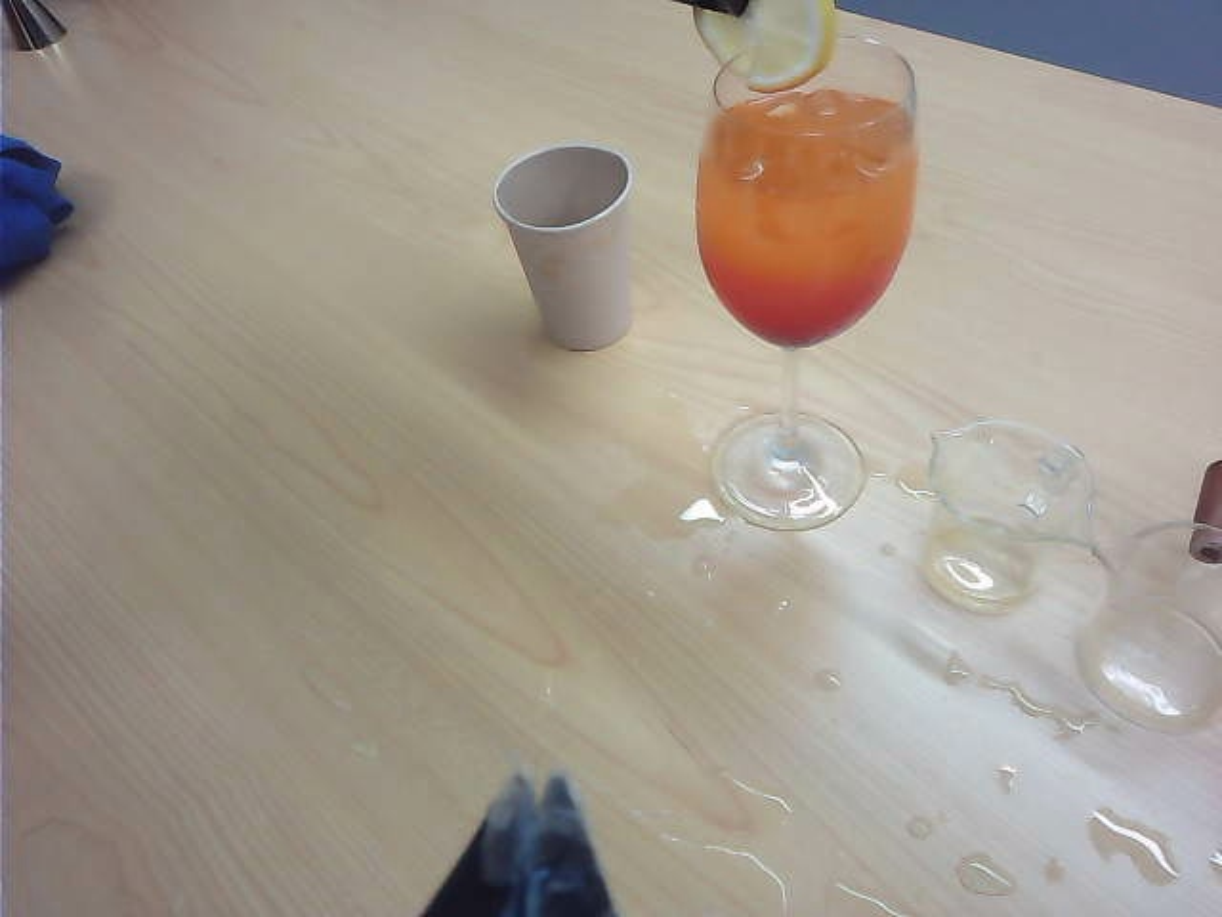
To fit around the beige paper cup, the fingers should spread 5.9 cm.
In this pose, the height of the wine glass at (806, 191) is 19.8 cm.
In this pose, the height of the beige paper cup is 9.3 cm.
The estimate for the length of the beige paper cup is 10.9 cm.
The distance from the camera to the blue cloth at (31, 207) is 61.5 cm.
